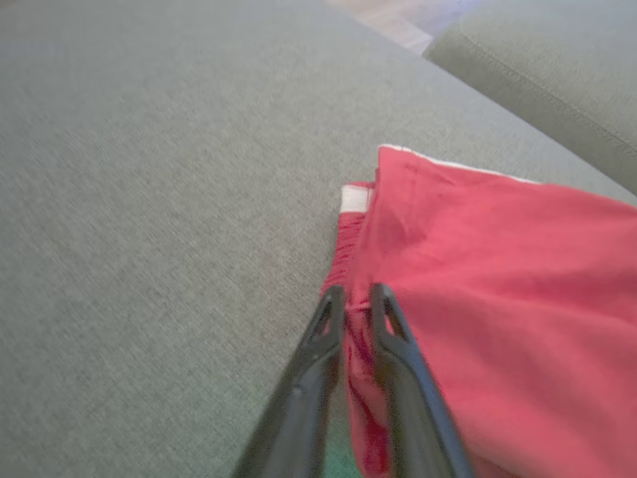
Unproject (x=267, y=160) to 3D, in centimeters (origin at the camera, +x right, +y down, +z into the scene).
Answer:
(-3.1, -4.8, 21.2)

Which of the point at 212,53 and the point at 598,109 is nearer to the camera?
the point at 212,53

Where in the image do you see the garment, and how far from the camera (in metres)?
[523, 279], 0.122 metres

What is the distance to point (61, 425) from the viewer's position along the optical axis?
0.449 feet

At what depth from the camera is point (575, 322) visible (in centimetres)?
11.0

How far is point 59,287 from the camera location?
16.6 cm

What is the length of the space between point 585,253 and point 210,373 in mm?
171

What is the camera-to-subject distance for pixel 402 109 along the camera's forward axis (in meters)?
0.258

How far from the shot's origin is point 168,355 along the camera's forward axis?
0.150 m

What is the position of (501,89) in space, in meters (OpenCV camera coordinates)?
(0.240, -0.195, 0.418)

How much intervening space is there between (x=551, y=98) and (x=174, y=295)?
47.2 cm

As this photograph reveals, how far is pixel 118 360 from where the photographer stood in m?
0.149

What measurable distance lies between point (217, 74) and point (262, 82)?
0.033 m

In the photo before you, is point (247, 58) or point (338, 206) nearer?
point (338, 206)

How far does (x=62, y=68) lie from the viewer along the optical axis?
0.255 m

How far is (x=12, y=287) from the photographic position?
0.167 metres

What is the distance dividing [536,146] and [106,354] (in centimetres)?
32.7

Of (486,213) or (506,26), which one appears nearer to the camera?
(486,213)
